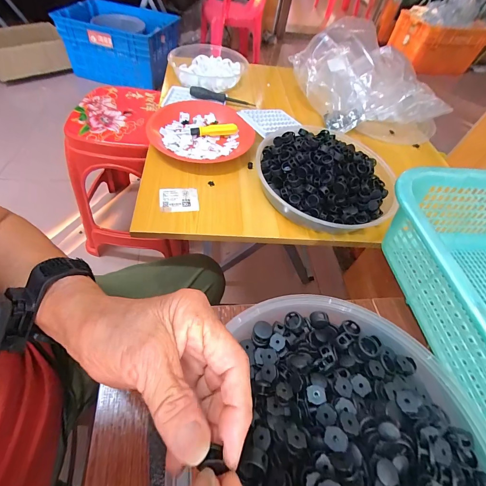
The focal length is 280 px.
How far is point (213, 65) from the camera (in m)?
0.667
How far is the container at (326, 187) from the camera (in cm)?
45.5
